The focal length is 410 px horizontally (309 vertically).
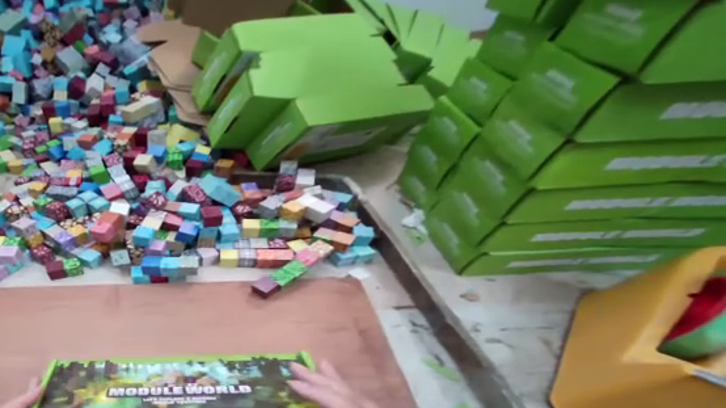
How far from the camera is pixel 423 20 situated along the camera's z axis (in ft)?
2.841

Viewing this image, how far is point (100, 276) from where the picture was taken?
15.49 inches

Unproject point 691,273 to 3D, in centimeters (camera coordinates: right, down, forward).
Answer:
(24.1, 8.9, 49.4)

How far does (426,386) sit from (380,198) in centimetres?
33.3

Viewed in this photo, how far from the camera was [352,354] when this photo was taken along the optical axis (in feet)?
1.304

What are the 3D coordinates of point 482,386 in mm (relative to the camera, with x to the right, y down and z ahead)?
(103, 200, 395)

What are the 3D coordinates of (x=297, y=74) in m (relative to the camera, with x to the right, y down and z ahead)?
(-0.077, -0.188, 0.562)

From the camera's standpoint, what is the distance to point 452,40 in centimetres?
83.5

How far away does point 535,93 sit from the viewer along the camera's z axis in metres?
0.470

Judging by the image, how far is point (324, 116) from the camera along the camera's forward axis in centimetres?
56.5

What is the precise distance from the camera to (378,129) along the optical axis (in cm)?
66.4

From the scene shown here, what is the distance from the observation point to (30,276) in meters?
0.373

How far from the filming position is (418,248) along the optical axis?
0.575 metres

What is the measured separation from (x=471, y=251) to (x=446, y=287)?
5.3 cm
